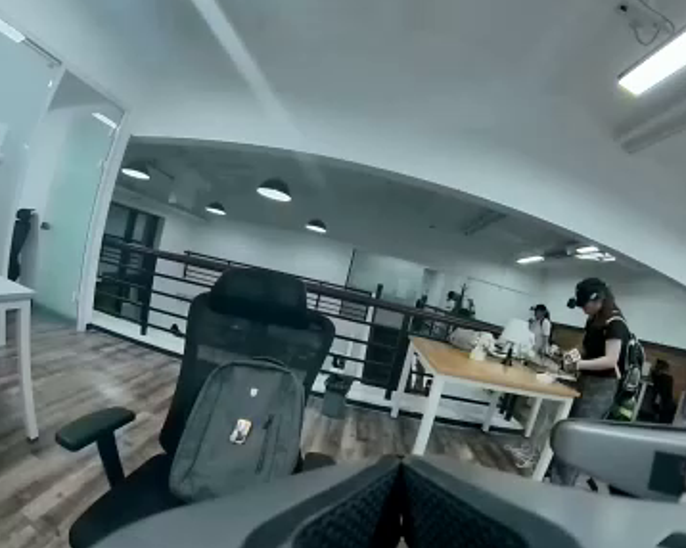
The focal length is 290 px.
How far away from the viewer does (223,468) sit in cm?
65.9

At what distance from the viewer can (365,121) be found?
2649mm

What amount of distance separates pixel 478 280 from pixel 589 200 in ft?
13.307

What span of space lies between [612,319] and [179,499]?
2.230 meters

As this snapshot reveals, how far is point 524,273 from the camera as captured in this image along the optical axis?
6.041m

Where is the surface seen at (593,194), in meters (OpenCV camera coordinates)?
(2.581, -0.937, 2.335)

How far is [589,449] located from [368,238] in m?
6.559

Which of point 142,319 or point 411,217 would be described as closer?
point 142,319

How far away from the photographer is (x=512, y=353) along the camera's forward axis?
188.3cm

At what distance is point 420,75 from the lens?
2.539m

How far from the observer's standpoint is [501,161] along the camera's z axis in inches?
97.54

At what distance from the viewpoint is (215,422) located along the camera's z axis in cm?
74.6

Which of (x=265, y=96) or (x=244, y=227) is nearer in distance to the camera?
(x=265, y=96)

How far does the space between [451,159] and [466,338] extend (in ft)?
5.487

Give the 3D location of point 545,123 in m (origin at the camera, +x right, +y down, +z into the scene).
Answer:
(1.993, -1.633, 2.384)

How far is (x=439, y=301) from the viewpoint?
6428 mm

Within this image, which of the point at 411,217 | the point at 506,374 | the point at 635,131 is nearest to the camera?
the point at 506,374

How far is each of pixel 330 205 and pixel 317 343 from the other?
5.877 m

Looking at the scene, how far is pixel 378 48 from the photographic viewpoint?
2.583 m

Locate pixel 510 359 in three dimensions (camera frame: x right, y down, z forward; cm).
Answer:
(127.0, 64.2, 189.0)

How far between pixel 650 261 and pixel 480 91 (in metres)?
2.730

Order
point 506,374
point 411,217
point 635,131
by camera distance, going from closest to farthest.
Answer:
1. point 506,374
2. point 635,131
3. point 411,217

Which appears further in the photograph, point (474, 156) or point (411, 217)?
point (411, 217)
